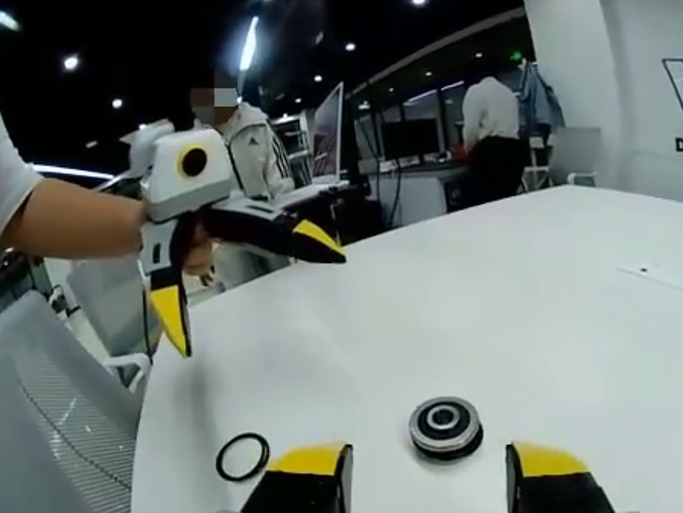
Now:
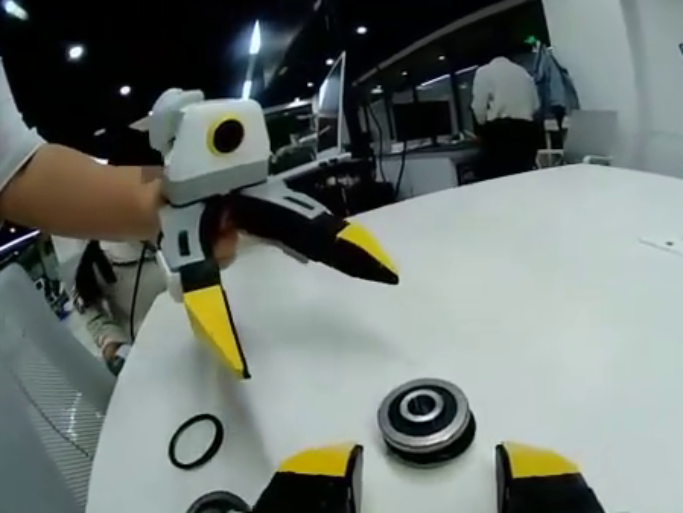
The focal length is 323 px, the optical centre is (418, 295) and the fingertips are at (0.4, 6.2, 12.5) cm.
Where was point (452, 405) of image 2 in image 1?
[466, 417]
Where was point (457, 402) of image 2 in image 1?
[470, 415]
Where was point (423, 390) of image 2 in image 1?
[444, 405]
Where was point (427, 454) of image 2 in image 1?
[446, 453]
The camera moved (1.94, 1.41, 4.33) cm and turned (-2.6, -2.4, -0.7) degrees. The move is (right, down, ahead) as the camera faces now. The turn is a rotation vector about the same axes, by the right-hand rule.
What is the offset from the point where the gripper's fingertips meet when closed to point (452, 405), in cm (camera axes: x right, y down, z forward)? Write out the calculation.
Match in image 1: (466, 417)
Lens distortion: too large to triangulate
Depth by eye ≈ 13.6 cm
Right of the camera ≈ 1.5 cm
Down from the camera ≈ 4.8 cm
From the fingertips = (right, down, depth) − fingertips = (1.5, 4.8, 13.6) − (0.4, 6.2, 12.5) = (1.1, -1.4, 1.1) cm
Would the fingertips close on that exact spot? maybe
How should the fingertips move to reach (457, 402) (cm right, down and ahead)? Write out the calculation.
Match in image 1: (470, 415)
Lens distortion: too large to triangulate
Depth by eye ≈ 13.6 cm
Right of the camera ≈ 1.7 cm
Down from the camera ≈ 4.7 cm
From the fingertips = (right, down, depth) − fingertips = (1.7, 4.7, 13.6) − (0.4, 6.2, 12.5) = (1.3, -1.5, 1.1) cm
Would the fingertips close on that exact spot? maybe
